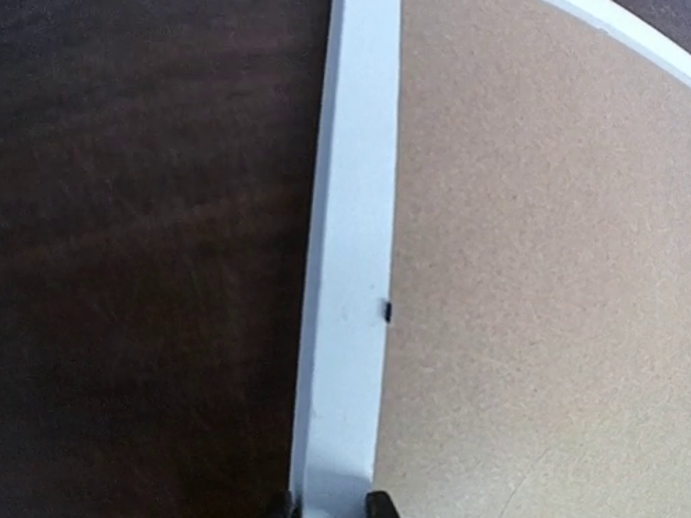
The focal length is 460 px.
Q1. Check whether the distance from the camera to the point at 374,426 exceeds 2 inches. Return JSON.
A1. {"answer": true}

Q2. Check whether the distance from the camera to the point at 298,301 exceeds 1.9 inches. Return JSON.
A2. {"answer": true}

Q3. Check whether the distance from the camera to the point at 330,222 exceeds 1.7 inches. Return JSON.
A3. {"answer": true}

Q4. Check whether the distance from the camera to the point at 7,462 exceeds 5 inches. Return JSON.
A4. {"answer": false}

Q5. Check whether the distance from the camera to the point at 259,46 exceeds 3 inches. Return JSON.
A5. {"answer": true}

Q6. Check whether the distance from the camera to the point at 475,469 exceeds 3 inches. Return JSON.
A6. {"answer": true}

